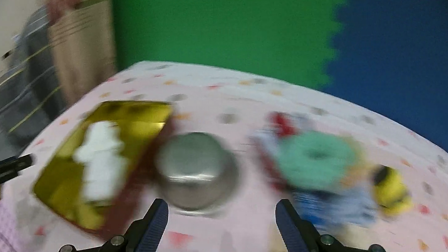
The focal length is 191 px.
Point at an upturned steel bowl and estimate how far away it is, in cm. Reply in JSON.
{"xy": [196, 171], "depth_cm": 22.0}
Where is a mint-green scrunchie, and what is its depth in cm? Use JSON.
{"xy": [315, 158], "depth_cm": 19.2}
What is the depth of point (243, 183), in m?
0.255
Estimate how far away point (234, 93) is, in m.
0.425
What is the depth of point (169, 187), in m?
0.223
